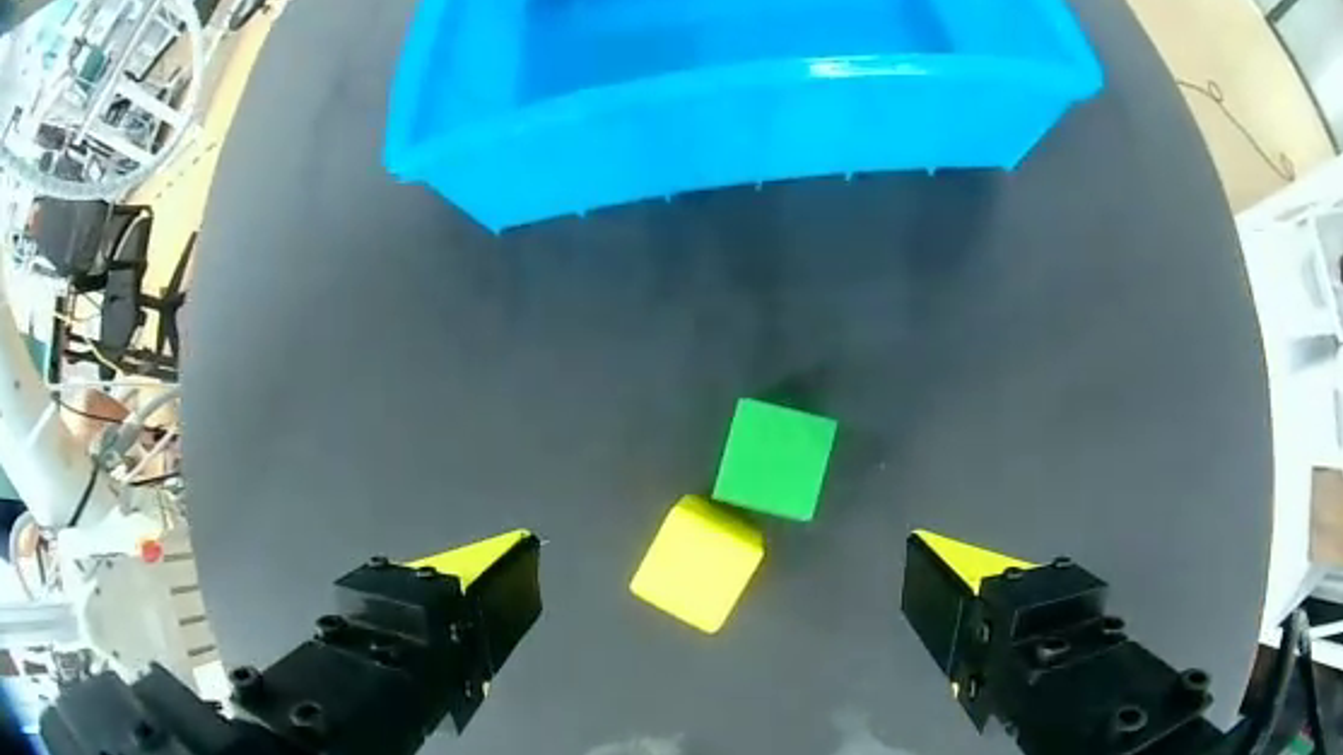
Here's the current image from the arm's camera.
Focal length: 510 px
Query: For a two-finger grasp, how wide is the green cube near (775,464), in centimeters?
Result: I'd say 2.8 cm.
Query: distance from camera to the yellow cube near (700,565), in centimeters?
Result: About 13.6 cm from the camera.
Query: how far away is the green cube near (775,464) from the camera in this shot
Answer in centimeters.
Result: 14.0 cm or so.
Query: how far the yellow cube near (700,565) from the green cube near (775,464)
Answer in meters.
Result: I get 0.036 m.
